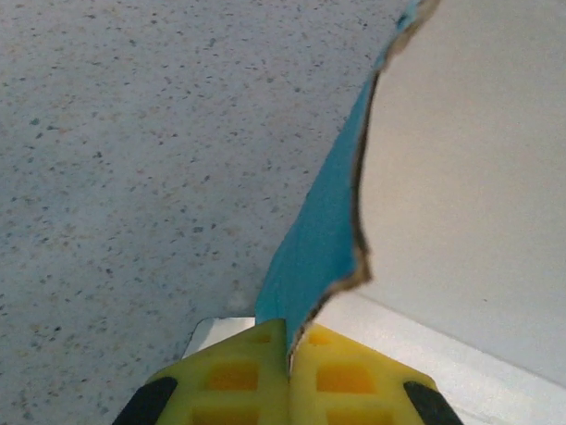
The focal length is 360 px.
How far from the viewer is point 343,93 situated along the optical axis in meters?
0.218

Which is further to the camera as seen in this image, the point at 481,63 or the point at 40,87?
the point at 481,63

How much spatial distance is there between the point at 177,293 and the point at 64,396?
2.34 inches

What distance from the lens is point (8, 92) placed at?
0.193 meters

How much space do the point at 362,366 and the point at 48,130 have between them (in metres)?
0.197

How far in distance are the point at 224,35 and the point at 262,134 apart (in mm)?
75

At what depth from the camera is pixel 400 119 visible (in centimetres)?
21.5

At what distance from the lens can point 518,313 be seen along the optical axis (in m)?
0.182

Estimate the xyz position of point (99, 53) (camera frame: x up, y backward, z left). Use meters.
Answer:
(0.093, -0.208, 0.107)

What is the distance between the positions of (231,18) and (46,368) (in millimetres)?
215

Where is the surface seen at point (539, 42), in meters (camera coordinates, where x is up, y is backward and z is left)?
(0.112, -0.232, -0.168)

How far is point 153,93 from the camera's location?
20.3cm

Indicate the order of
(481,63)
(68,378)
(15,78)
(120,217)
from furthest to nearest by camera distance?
(481,63) > (15,78) > (120,217) > (68,378)

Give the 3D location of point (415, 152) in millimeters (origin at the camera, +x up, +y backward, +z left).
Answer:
(35, -208, -77)

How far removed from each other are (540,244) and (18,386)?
262 millimetres

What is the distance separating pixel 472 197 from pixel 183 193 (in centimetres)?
15.9

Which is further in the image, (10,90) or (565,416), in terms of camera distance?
(10,90)

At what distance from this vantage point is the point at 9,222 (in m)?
0.169

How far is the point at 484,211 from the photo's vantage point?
7.90 inches

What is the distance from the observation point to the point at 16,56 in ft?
0.660

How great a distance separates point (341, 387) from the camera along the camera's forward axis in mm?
70

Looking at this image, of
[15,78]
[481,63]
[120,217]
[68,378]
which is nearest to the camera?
[68,378]

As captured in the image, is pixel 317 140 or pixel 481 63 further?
pixel 481 63
